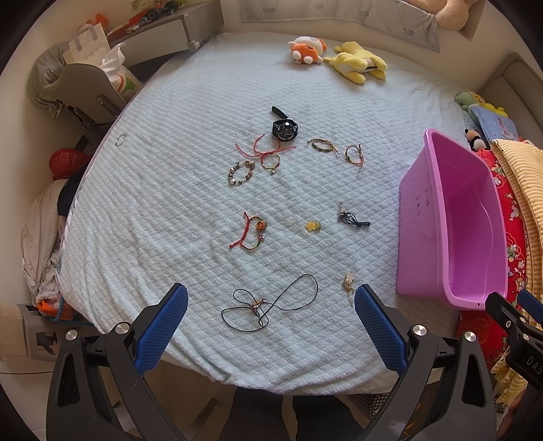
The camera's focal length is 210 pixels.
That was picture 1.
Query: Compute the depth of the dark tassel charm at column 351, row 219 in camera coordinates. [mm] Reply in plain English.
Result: Roughly 442mm from the viewpoint.
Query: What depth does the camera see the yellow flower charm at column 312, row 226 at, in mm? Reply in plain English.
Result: Depth: 437mm.
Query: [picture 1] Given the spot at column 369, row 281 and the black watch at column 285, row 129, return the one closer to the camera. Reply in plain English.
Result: The spot at column 369, row 281 is nearer the lens.
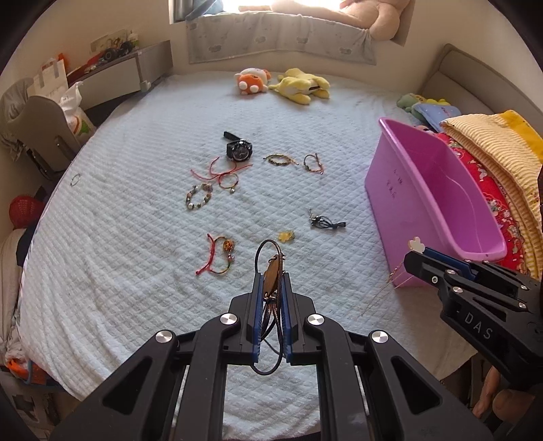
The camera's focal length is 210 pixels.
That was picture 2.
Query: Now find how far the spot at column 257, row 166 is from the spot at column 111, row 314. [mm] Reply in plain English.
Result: Best guess: 471mm.
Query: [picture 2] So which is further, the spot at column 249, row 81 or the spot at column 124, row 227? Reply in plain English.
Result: Looks like the spot at column 249, row 81.
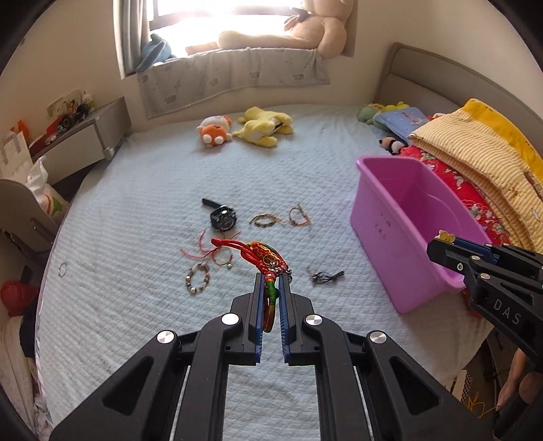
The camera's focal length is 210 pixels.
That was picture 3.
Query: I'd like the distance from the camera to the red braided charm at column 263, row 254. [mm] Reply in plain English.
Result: Close to 138mm.
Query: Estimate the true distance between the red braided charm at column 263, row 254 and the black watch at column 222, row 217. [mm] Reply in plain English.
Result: The distance is about 381mm.
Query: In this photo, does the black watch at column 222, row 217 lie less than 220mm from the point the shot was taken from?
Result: No
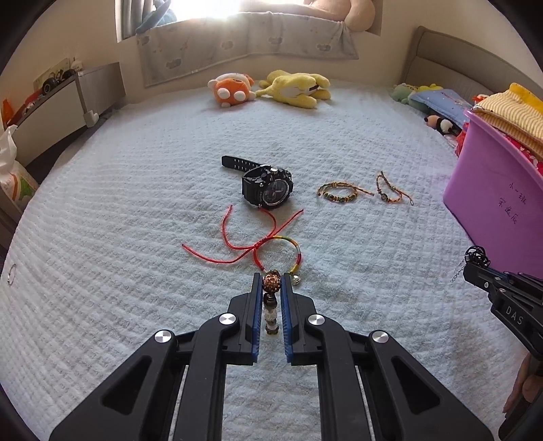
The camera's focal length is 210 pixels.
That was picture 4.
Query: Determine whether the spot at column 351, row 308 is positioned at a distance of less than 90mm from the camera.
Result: No
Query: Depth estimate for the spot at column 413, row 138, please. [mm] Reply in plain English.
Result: I'd say 487mm.
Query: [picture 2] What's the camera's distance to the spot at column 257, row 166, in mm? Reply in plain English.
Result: I'd say 505mm.
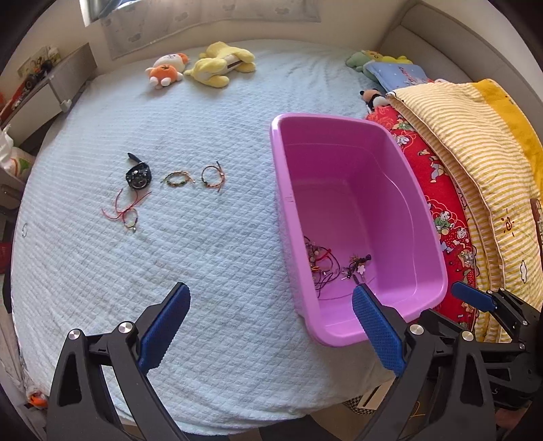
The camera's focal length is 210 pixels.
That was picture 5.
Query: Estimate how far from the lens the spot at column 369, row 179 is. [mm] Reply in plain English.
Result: Roughly 430mm from the viewpoint.
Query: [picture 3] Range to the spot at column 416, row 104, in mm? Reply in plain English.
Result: Maybe 903mm.
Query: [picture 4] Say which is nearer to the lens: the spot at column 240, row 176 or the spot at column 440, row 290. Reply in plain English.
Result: That's the spot at column 440, row 290.
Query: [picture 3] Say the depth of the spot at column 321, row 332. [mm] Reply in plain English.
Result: Around 67mm.
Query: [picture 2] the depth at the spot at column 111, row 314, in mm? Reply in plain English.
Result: It's about 276mm away.
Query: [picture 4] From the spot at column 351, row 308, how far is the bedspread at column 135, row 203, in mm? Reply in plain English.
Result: About 324mm apart.
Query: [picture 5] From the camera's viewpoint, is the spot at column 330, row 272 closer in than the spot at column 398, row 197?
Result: No
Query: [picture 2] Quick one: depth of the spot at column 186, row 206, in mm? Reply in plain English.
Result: Close to 427mm.
